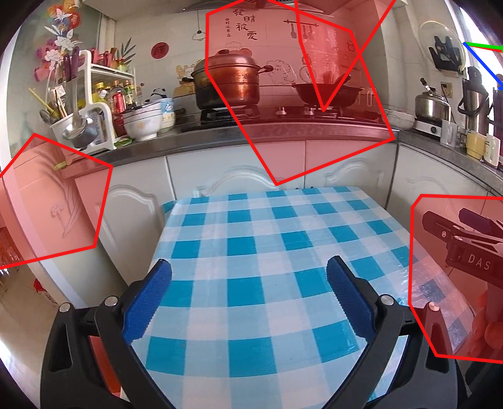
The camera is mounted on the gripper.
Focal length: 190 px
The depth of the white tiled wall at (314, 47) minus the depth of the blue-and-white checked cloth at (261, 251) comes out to 41.7 centimeters.
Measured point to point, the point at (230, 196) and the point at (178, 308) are 37.9 centimeters apart.
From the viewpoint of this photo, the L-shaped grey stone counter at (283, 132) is 49.0 centimeters away.
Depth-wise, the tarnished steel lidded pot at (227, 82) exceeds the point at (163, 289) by 46.1 centimeters.
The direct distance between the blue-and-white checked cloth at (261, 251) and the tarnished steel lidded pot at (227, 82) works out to 55.5 centimeters.
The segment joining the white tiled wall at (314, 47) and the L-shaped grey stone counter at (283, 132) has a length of 81.2 centimeters.
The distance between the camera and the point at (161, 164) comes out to 51.7 centimeters.
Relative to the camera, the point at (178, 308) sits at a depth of 25.1 centimeters.
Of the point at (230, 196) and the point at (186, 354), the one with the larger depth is the point at (230, 196).
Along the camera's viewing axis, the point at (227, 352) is 19.1 centimeters out.
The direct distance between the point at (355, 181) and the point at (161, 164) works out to 65.2 centimeters.
